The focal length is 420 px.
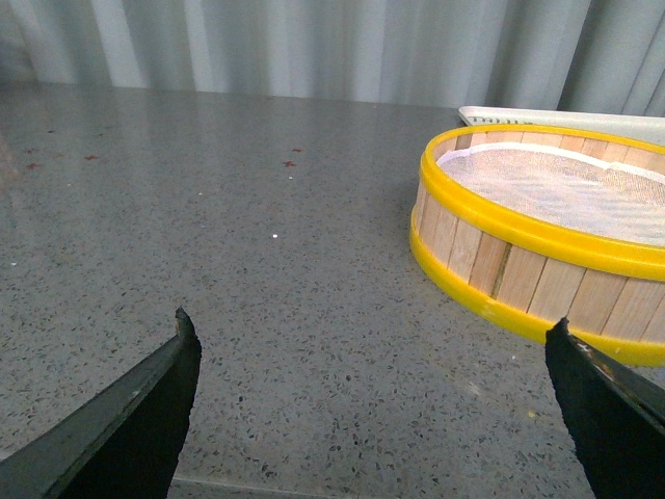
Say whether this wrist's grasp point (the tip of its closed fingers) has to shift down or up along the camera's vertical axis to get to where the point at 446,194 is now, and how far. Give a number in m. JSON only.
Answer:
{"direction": "up", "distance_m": 0.057}

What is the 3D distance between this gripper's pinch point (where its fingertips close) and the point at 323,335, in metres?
0.128

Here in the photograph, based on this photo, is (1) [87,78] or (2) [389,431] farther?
(1) [87,78]

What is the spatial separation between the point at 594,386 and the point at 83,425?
94 mm

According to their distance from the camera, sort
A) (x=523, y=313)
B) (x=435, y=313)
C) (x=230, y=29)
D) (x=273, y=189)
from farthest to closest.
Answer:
(x=230, y=29), (x=273, y=189), (x=435, y=313), (x=523, y=313)

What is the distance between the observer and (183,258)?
286 millimetres

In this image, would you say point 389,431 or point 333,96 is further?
point 333,96

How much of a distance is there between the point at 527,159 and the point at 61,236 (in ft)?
1.285

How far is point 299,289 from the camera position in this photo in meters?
0.261

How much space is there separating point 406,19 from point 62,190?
579mm

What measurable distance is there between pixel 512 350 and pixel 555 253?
5.8 centimetres

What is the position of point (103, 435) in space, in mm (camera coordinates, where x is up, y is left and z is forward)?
(-28, 36, 65)

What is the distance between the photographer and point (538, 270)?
214mm

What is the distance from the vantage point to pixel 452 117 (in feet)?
2.214

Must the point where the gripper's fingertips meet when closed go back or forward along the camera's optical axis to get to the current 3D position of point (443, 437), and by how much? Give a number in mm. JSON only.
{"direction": "forward", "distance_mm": 76}

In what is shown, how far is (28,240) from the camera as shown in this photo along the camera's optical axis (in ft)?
0.975

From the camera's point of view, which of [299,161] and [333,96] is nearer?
[299,161]

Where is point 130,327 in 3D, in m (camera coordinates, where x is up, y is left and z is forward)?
(-0.040, 0.110, 0.226)

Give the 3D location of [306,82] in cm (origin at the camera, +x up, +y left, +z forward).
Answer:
(30.6, 4.6, 73.3)

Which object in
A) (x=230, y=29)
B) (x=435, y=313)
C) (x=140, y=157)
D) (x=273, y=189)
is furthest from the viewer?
(x=230, y=29)

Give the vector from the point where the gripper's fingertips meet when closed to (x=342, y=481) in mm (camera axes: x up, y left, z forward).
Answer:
(-66, 5, 58)

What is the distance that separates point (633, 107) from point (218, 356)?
0.810 metres

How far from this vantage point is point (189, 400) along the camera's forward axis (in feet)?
0.303

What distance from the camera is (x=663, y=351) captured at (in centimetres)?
21.1

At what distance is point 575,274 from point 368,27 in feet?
1.986

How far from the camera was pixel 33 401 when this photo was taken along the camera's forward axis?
7.23 inches

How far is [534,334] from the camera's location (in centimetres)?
22.9
